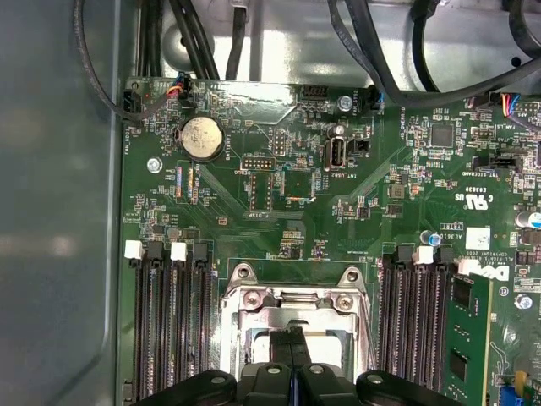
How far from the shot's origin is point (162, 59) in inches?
7.19

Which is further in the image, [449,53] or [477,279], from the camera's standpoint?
[449,53]

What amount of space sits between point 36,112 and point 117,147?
0.057 m

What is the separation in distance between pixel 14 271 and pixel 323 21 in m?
0.181

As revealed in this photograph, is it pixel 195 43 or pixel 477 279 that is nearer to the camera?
pixel 477 279

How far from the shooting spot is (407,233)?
0.568ft

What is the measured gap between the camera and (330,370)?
10.8cm

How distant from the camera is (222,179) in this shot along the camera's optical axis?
0.169m

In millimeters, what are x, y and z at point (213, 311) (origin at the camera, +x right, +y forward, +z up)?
(-28, 169, -53)

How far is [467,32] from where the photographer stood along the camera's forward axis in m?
0.186

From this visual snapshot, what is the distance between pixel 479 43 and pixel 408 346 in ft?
0.559

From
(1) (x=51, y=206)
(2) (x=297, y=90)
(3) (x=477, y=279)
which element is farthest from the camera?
(2) (x=297, y=90)

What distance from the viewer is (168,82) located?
0.549 feet

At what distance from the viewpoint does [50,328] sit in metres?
0.118

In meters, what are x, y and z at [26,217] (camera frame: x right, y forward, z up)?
(-0.076, 0.104, -0.004)

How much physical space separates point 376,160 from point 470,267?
67mm

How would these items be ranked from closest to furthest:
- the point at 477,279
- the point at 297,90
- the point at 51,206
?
the point at 51,206, the point at 477,279, the point at 297,90

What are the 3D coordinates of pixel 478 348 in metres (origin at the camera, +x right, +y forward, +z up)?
(0.092, 0.146, -0.062)

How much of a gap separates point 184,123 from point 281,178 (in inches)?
2.14

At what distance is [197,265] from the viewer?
15.7 centimetres

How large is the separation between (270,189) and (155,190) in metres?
0.058

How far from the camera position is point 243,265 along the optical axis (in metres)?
0.169
